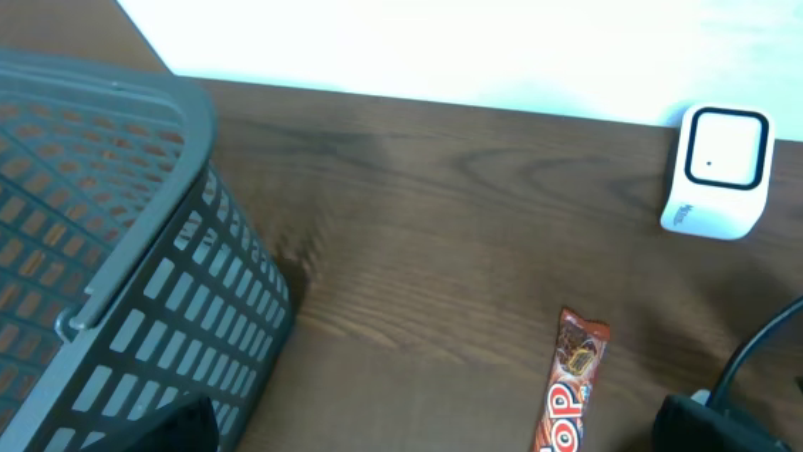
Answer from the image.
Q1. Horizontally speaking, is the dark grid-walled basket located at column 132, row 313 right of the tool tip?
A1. Nope.

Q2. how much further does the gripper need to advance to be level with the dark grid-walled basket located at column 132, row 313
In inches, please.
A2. 6.4 in.

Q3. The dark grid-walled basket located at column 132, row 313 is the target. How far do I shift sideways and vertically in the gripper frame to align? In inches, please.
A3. Left: 7.1 in, then down: 3.2 in.

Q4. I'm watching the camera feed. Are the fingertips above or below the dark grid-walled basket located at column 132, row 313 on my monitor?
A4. Below.

